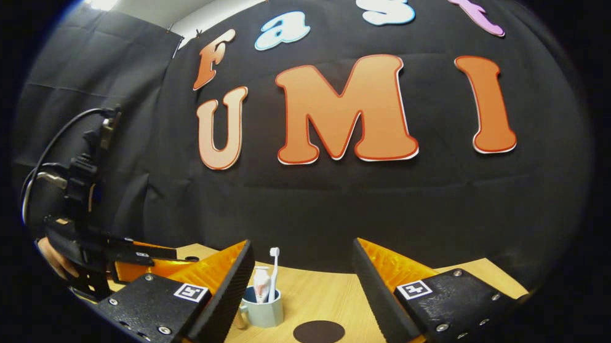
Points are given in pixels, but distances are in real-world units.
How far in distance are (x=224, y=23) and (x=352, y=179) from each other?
0.98m

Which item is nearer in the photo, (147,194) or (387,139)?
(387,139)

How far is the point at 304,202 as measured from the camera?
50.0 centimetres

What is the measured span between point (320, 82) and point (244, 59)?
0.34m

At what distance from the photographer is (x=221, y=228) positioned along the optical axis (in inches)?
25.47

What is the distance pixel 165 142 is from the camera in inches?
28.28

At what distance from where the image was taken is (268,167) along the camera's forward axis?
0.54 metres

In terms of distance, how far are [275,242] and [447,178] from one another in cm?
50.0

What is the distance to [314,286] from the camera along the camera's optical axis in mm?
442

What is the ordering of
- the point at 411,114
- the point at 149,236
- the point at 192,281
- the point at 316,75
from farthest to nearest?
the point at 149,236 > the point at 316,75 > the point at 411,114 > the point at 192,281

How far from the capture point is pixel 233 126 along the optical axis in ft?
1.90

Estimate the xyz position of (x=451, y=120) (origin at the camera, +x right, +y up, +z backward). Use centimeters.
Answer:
(33.1, 12.1, -33.5)

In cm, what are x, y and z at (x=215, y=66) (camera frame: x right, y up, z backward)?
(-36.6, 48.1, -62.7)

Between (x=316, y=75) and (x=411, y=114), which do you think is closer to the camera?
(x=411, y=114)

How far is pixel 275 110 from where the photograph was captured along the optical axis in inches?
20.05

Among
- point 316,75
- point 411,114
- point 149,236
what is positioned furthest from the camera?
point 149,236

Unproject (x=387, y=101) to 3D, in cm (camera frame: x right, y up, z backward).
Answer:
(18.9, 17.6, -39.1)

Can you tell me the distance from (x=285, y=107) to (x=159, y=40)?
3.178 ft

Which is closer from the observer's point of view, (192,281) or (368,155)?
(192,281)

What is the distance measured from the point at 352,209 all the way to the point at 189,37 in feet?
4.30

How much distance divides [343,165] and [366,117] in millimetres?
137

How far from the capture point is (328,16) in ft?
1.41

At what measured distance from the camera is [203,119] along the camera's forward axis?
0.65 meters
